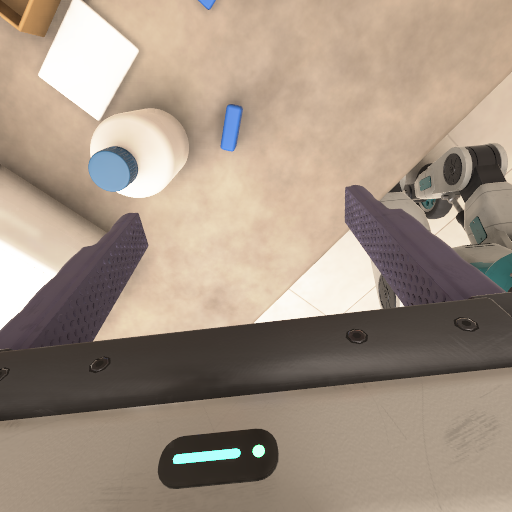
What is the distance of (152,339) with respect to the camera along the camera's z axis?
7.9cm

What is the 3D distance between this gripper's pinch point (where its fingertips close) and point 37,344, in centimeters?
13.1

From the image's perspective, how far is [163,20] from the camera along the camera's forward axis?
364 mm

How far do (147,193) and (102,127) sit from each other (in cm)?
7.4

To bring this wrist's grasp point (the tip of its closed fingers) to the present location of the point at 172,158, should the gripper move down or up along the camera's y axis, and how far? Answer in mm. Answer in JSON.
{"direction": "up", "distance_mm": 76}

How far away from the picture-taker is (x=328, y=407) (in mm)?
57

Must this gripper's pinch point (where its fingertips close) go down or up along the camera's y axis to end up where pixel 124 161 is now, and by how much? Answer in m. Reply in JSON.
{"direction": "up", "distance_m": 0.056}

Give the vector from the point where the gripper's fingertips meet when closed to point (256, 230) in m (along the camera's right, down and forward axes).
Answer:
(0.009, -0.013, 0.276)

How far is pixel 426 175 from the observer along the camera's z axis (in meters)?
1.02

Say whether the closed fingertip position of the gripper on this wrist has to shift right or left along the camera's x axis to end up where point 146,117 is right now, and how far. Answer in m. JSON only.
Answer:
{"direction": "left", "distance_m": 0.102}

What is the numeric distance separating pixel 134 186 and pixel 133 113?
71 mm

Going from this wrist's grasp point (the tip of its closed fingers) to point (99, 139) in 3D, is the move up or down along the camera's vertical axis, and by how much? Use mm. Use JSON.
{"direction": "up", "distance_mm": 88}

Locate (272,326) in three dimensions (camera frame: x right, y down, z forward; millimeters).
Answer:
(4, 17, 78)

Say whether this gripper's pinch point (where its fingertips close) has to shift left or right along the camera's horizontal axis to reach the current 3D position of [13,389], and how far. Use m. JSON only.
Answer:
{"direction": "left", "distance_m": 0.045}

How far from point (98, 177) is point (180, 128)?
0.490 ft

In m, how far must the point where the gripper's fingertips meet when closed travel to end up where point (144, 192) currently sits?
0.18

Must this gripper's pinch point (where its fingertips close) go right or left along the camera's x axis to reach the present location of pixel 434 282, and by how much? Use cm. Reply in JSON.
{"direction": "right", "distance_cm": 6.6}

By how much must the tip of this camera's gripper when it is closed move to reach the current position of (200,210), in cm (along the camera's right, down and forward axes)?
(-7.2, -4.1, 26.0)

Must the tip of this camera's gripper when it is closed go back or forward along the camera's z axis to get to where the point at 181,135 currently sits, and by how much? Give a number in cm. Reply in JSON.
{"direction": "forward", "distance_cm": 18.0}

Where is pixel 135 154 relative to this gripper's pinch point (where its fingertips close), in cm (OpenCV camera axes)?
(-10.5, -7.1, 9.8)
